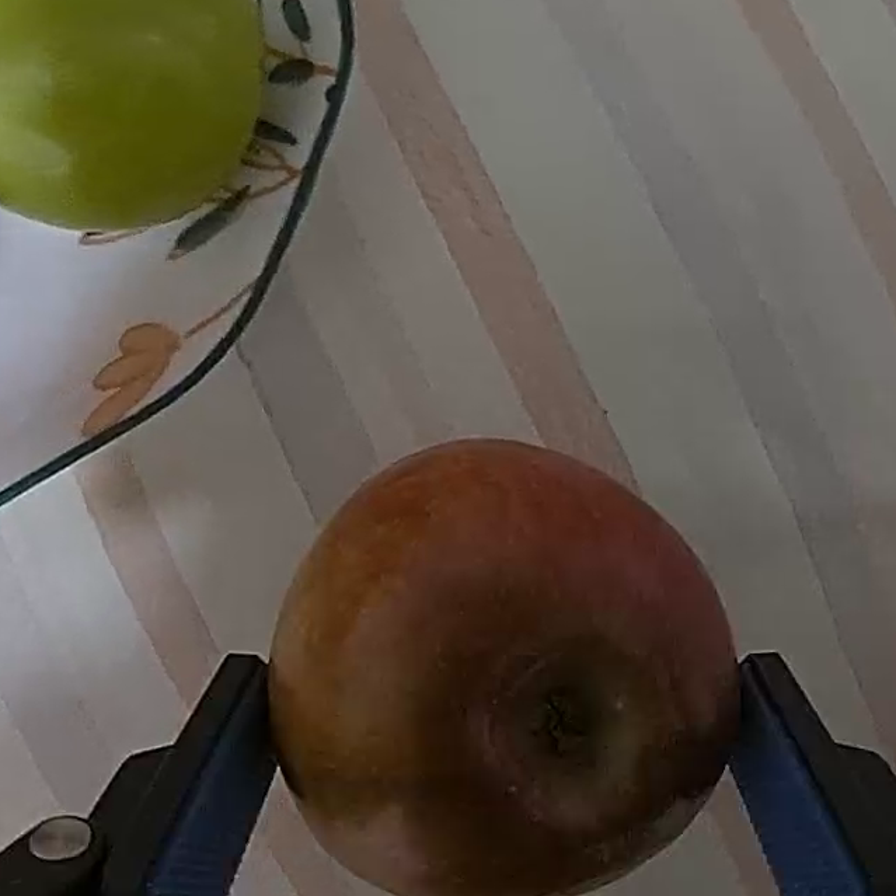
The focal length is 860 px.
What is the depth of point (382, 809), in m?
0.087
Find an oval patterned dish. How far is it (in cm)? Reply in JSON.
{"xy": [20, 345], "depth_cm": 14.2}
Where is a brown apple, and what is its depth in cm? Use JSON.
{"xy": [504, 693], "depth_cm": 8.8}
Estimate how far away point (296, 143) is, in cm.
13.1
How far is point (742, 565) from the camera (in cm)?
16.6
